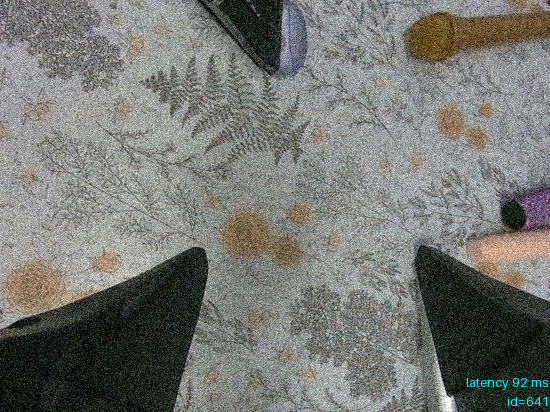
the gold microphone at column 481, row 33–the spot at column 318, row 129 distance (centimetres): 21.4
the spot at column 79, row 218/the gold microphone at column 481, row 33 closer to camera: spot at column 79, row 218
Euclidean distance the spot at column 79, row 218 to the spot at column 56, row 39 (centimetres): 15.2
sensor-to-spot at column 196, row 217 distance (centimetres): 34.4
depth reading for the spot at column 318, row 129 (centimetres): 37.4
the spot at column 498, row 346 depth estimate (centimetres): 7.9
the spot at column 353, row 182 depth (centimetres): 37.8
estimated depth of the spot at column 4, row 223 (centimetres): 31.3
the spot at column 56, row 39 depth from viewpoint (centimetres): 33.1
